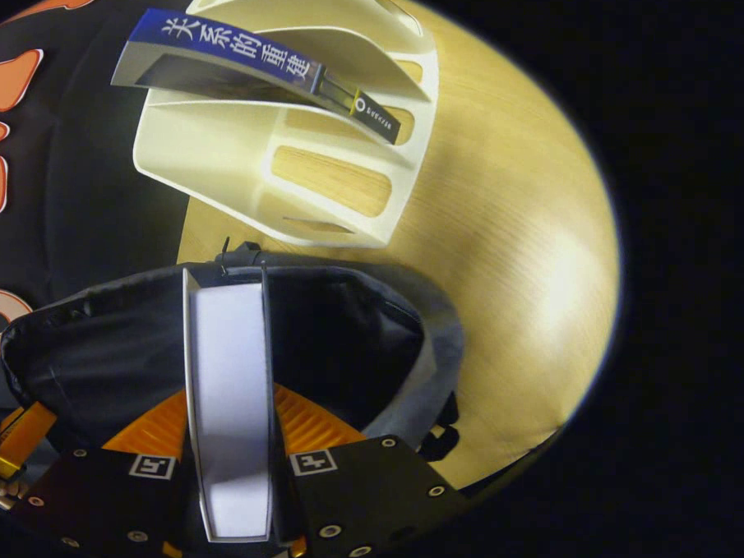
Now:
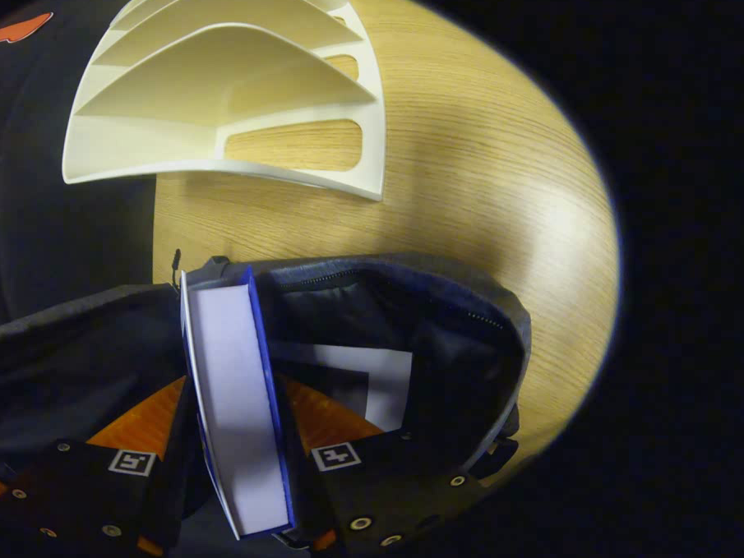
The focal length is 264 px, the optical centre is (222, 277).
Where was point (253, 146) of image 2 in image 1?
[300, 163]
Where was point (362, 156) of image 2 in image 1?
[385, 210]
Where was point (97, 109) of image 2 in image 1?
[169, 104]
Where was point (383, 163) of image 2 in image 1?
[397, 224]
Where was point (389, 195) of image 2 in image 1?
[391, 244]
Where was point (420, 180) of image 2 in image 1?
[417, 241]
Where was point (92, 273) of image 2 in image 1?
[128, 232]
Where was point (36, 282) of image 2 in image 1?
[76, 237]
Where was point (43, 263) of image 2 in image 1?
[85, 220]
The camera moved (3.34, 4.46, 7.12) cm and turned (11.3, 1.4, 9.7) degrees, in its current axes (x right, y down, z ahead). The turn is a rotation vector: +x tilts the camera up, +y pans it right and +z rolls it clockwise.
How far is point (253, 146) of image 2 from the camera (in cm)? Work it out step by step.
Match in image 1: (300, 163)
Lens distortion: too large to triangulate
Depth ≈ 24.3 cm
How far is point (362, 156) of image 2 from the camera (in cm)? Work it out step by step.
Match in image 1: (385, 210)
Lens distortion: too large to triangulate
Depth ≈ 15.3 cm
